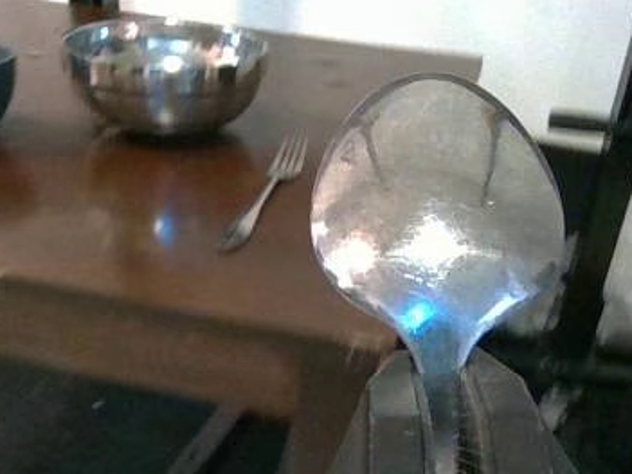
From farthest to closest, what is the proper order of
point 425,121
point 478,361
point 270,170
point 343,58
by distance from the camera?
point 343,58 > point 270,170 > point 425,121 > point 478,361

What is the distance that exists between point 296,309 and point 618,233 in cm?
88.1

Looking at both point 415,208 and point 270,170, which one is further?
point 270,170

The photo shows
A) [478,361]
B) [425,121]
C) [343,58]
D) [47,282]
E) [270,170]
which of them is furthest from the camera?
[343,58]

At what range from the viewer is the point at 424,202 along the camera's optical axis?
0.125 m

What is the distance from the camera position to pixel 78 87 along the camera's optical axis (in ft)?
1.848

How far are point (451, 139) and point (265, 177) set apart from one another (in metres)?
0.408

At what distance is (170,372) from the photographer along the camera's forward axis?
15.86 inches

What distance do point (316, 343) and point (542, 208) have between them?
25.0 cm

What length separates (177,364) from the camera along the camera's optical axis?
0.397 metres

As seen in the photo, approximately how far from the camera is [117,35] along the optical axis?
2.024 ft

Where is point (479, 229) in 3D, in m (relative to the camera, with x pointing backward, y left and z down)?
(-0.121, -0.027, -0.001)

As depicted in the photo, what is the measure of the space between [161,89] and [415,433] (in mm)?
488

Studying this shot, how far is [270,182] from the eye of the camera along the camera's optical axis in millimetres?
519

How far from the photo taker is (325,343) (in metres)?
0.365

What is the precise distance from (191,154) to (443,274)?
467 mm

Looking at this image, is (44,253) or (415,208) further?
(44,253)

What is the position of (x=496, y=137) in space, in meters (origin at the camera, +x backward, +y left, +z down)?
(-0.134, -0.033, -0.018)

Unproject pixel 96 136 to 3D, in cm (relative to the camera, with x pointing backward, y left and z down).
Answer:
(-58.6, 17.2, -7.8)

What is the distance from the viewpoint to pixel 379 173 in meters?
0.131

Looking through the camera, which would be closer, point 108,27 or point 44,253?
point 44,253

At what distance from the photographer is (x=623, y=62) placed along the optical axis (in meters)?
1.119
